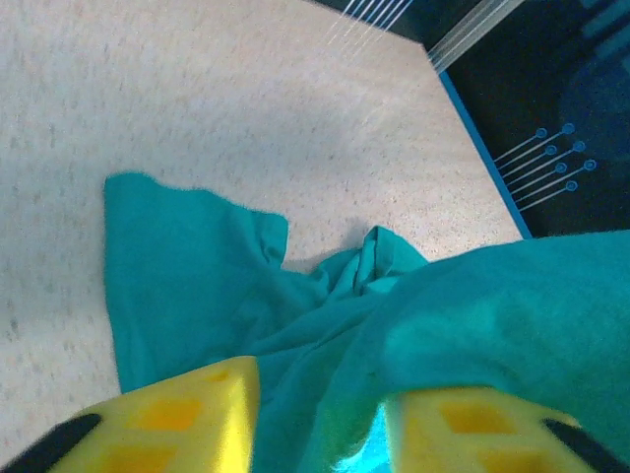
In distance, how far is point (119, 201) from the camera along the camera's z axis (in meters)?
0.275

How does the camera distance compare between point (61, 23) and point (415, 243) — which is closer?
point (61, 23)

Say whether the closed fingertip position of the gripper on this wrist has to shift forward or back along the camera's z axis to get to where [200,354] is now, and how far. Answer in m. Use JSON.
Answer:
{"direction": "forward", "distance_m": 0.170}

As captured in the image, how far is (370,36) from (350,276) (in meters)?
0.488

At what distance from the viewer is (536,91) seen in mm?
689

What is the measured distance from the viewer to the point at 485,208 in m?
0.631

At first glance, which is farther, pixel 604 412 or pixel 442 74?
pixel 442 74

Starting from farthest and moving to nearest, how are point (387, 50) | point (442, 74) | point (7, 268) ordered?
point (442, 74) → point (387, 50) → point (7, 268)

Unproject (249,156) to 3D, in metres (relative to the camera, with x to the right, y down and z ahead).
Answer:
(-0.064, -0.078, 0.376)

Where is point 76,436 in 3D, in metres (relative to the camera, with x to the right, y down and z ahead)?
(-0.037, 0.031, 0.059)

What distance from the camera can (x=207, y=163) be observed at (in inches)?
13.49

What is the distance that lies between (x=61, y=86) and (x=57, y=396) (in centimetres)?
22.6

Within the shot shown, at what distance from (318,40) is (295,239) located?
0.336 metres

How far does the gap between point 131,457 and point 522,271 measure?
77mm

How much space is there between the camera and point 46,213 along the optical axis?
0.819 ft

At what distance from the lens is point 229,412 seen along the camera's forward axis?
0.071 m

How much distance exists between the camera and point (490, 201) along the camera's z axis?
0.655 meters

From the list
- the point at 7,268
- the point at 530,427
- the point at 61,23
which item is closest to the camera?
the point at 530,427

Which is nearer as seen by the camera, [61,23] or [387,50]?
[61,23]

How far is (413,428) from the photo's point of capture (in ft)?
0.222

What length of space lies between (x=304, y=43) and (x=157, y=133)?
287 millimetres

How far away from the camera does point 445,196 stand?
570 millimetres

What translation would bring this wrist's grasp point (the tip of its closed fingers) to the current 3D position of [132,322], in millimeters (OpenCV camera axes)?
(-119, 22, 153)

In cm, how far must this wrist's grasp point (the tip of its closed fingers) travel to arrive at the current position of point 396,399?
2.2

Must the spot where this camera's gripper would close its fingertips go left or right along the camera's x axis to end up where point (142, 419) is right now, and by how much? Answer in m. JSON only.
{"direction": "left", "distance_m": 0.031}

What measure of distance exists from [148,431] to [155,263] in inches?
8.92

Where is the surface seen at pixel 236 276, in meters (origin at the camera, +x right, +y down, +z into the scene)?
(-0.061, 0.031, 0.299)
